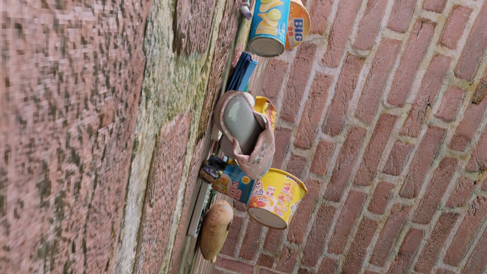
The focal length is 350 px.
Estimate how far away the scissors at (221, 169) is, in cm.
98.7
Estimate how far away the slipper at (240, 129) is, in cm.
73.0
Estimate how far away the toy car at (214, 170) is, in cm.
70.1
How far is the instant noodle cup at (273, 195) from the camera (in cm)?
88.5
